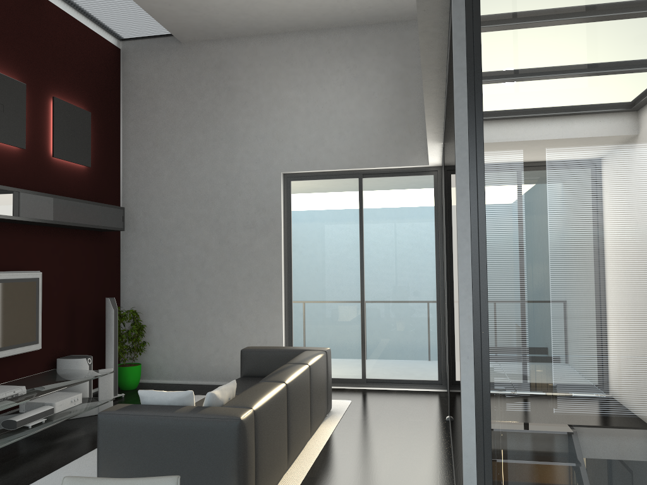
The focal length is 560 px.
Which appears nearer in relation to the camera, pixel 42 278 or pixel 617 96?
pixel 617 96

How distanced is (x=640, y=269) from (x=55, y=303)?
19.3ft

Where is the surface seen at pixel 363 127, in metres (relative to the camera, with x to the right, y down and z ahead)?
(0.50, -1.42, 6.94)

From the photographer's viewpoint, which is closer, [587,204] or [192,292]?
[587,204]

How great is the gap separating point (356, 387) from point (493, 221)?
5065 mm

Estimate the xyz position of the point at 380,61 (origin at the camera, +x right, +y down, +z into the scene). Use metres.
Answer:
(0.71, -2.24, 6.93)

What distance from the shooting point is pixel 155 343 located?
7385 millimetres

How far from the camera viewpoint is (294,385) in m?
4.30

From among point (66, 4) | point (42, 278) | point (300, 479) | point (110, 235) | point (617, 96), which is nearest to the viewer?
point (617, 96)

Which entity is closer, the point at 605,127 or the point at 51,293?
the point at 605,127

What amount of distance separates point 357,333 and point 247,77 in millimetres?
3568

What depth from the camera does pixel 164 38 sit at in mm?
7520

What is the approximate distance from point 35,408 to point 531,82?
5.23 meters

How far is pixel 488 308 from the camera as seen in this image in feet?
7.23

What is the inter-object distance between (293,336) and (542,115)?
5361 mm

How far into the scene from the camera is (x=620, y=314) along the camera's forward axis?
6.92 ft

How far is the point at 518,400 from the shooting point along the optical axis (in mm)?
2171

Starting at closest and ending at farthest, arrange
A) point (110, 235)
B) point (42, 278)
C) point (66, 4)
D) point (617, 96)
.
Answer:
point (617, 96)
point (42, 278)
point (66, 4)
point (110, 235)

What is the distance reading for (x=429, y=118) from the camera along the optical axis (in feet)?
15.0

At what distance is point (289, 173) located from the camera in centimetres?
721

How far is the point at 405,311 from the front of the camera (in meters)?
6.88

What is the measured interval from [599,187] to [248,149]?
5.56 meters

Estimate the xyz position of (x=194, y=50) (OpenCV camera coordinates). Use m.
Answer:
(-1.70, -2.54, 7.43)
